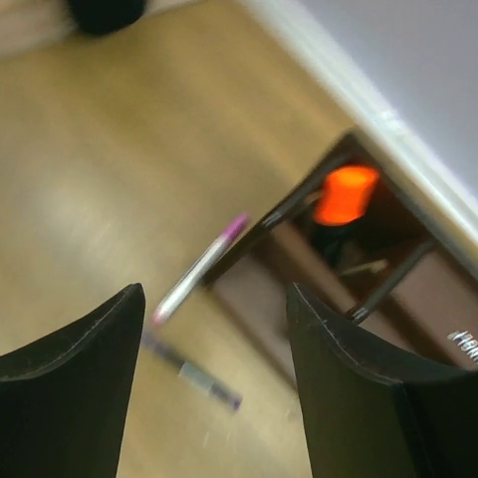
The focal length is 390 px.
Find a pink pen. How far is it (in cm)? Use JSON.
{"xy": [228, 236], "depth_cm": 35.0}
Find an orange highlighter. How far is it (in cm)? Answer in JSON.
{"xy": [348, 188], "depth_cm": 23.4}
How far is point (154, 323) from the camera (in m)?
0.334
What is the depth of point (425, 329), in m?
0.234
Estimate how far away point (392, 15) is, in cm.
35.6
